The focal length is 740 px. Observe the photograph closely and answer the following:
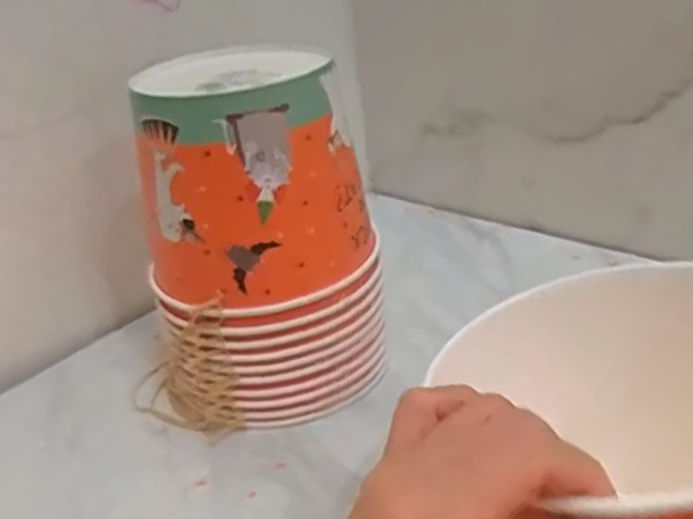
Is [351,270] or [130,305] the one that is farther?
[130,305]

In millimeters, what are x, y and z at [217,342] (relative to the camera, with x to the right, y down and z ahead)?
(-82, 53, 475)

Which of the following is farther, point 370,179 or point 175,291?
point 370,179

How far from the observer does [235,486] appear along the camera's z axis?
468 millimetres

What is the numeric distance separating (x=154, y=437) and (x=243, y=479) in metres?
0.08

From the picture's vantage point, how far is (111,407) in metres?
0.54

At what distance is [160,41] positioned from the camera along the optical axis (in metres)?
0.64

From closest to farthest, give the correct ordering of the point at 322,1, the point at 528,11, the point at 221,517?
the point at 221,517 → the point at 322,1 → the point at 528,11

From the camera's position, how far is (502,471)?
0.745 feet

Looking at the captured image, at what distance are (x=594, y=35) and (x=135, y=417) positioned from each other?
25.52 inches

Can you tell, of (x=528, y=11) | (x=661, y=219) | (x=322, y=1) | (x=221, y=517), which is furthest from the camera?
(x=528, y=11)

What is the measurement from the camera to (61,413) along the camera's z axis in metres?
0.53

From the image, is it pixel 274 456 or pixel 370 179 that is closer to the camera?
pixel 274 456

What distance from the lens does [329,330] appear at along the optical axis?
0.49 m

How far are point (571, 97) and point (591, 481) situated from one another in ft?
2.32

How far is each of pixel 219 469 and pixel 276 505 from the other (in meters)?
0.05

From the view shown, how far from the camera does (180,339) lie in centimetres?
48.2

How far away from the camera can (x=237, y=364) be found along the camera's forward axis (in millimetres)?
485

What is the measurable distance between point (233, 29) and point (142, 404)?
354 mm

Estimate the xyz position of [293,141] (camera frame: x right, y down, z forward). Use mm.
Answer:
(-31, -70, 437)

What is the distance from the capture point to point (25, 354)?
599 mm

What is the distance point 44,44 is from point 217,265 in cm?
23.9

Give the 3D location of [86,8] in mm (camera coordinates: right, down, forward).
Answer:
(-198, -192, 568)
